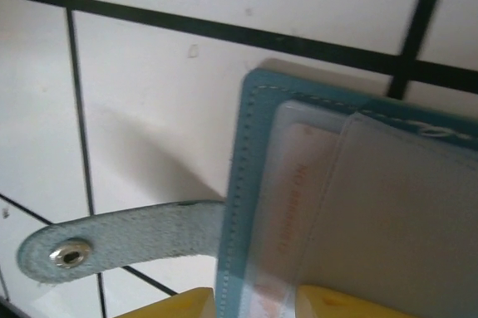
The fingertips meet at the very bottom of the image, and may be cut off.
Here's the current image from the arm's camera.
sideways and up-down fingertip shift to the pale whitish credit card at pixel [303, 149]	10 mm right and 45 mm up.
